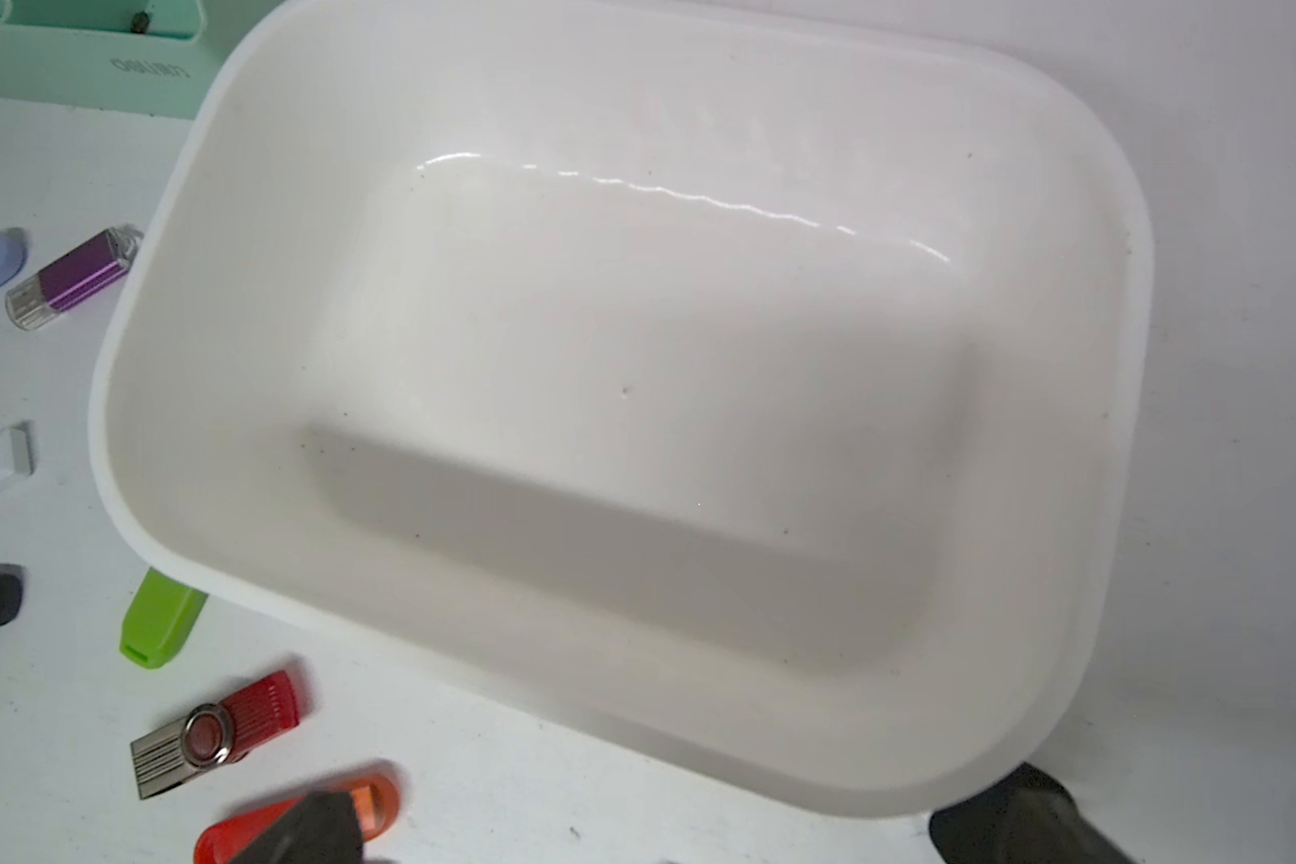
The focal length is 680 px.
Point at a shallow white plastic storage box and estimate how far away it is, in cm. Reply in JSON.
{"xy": [192, 343], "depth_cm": 19.8}
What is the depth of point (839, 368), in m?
0.212
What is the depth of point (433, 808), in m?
0.203
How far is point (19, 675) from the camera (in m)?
0.229
